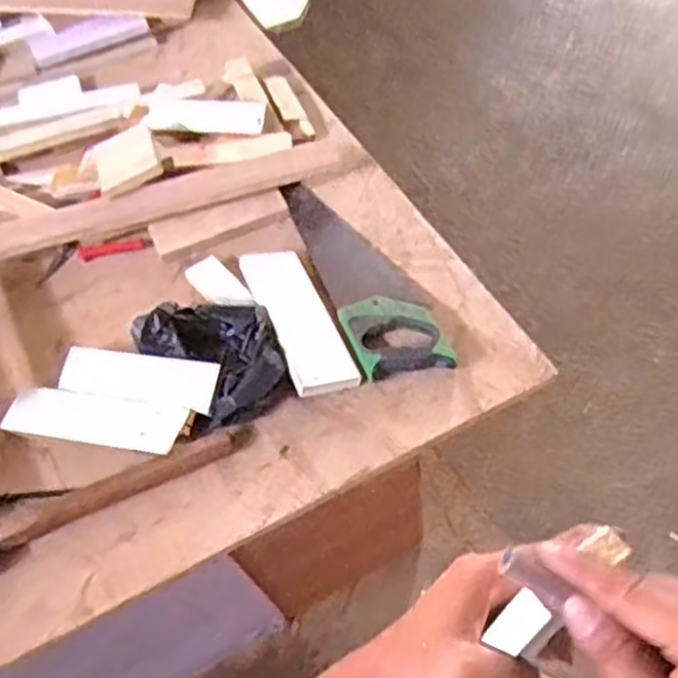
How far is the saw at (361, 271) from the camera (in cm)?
107.7
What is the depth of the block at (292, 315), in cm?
102.1
